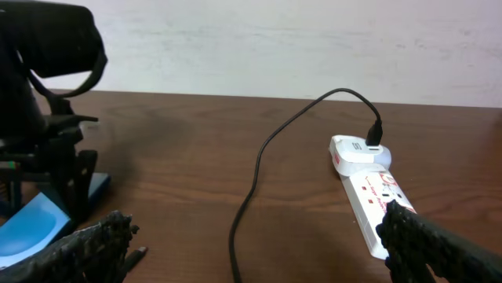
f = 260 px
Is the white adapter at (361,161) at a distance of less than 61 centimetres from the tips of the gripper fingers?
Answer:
yes
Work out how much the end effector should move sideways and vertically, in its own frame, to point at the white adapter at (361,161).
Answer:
right 14.9 centimetres and down 9.4 centimetres
